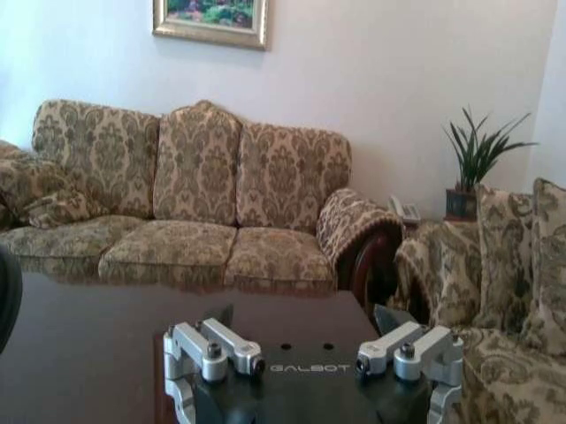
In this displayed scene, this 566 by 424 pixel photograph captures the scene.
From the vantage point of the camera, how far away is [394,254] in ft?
4.554

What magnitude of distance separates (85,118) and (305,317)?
1777 mm

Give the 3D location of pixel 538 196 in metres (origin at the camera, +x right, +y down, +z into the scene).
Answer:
(0.857, -0.050, 0.971)

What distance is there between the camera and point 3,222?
1.357 meters

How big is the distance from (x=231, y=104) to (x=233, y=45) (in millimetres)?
313

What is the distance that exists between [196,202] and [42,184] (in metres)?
0.793

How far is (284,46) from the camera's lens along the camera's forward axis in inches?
83.61

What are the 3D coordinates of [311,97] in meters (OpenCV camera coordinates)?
(0.196, -0.675, 2.184)

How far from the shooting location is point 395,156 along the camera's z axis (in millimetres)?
2284

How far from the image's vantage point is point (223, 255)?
54.48 inches

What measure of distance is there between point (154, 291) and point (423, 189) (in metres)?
2.115

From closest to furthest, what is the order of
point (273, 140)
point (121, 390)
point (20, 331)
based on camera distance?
1. point (121, 390)
2. point (20, 331)
3. point (273, 140)

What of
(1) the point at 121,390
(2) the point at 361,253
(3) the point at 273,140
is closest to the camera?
(1) the point at 121,390

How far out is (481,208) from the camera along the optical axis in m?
1.060

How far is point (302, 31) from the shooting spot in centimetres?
211.8

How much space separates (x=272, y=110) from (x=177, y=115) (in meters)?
0.685

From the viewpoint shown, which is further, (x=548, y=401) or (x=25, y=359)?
(x=548, y=401)

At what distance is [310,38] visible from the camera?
2.128 metres

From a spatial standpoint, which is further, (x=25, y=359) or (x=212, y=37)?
(x=212, y=37)

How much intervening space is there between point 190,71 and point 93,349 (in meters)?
1.794

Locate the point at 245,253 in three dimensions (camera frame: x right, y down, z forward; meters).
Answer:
(-0.198, 0.139, 1.415)

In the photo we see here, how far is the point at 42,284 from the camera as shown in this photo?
888 mm

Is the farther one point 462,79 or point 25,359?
point 462,79
